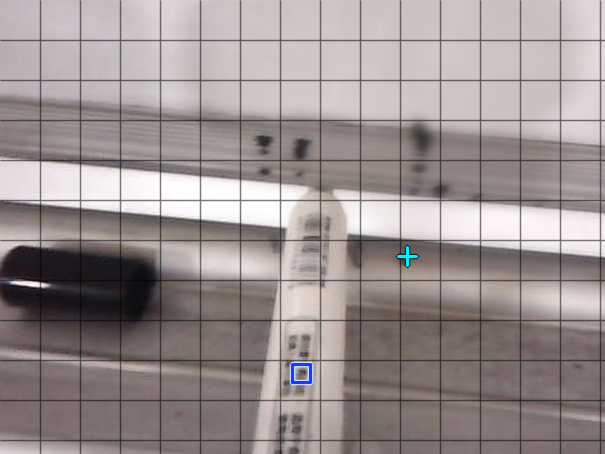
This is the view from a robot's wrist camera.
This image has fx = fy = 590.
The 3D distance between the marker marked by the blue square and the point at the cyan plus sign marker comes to 2.3 inches.
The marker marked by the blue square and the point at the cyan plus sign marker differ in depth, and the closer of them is the marker marked by the blue square.
